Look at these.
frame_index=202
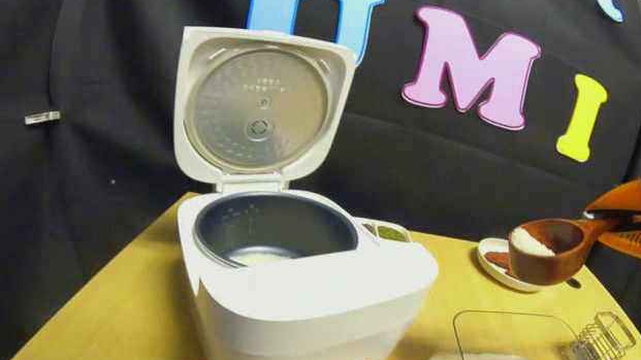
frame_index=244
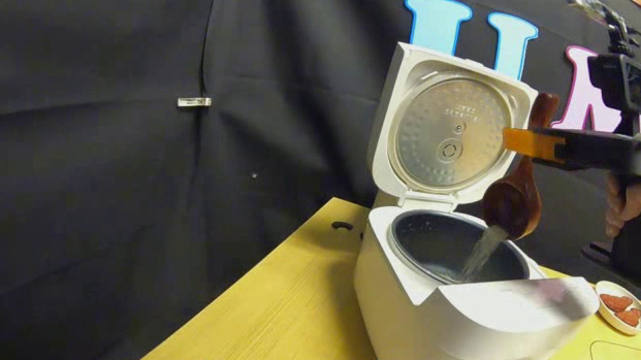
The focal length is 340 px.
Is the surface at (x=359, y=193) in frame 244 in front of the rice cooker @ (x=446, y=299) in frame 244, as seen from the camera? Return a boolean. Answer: False
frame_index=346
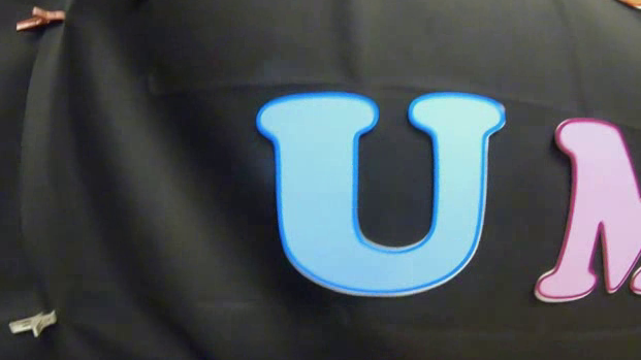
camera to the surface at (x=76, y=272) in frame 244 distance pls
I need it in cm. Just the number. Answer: 55.2
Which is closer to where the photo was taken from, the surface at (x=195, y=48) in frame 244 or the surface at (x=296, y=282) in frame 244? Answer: surface at (x=296, y=282) in frame 244
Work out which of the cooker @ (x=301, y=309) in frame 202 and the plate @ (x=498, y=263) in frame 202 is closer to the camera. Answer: cooker
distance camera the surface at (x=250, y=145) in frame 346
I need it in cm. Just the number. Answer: 46.7
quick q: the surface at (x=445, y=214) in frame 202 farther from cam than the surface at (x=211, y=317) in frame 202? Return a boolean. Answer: True
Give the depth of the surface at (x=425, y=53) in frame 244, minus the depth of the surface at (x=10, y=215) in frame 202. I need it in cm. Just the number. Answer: -14.6
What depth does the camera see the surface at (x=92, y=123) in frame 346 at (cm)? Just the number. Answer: 49.1
